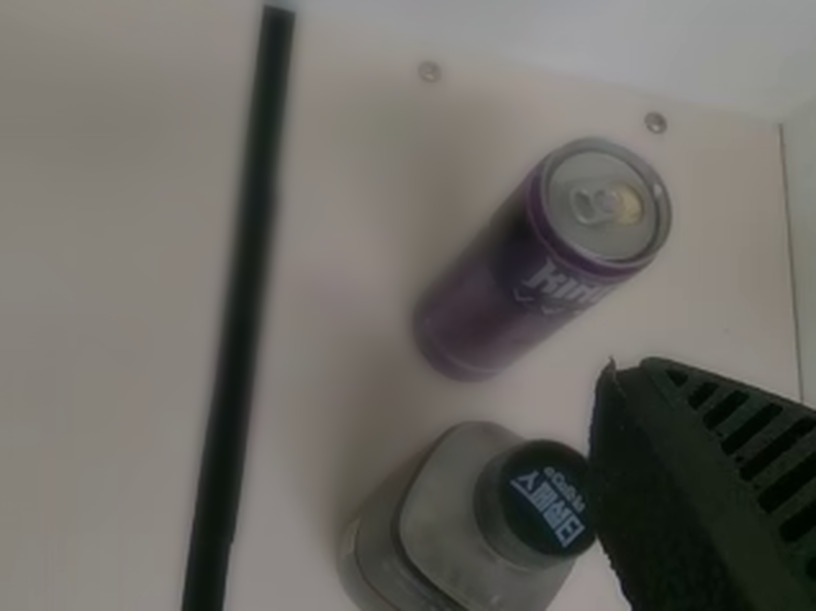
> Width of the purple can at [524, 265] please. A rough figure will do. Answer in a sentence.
I'd estimate 5 cm.
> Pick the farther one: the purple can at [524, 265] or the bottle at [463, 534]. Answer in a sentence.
The purple can is farther.
